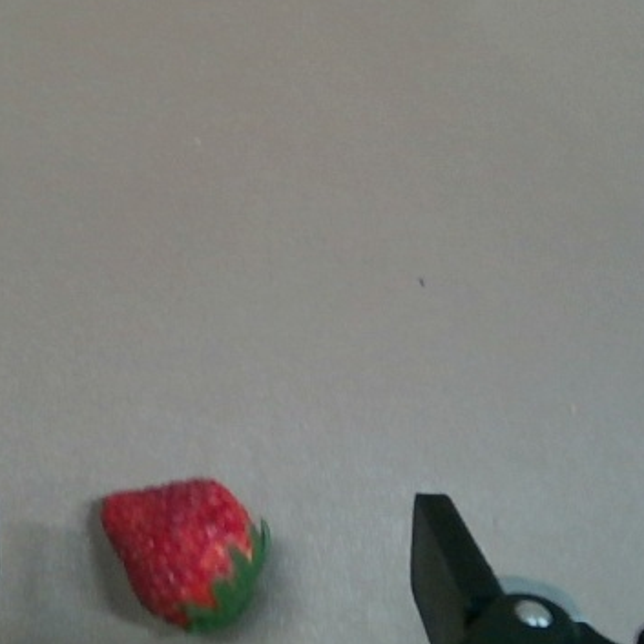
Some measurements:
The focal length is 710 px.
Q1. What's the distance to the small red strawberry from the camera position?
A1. roughly 5.8 inches

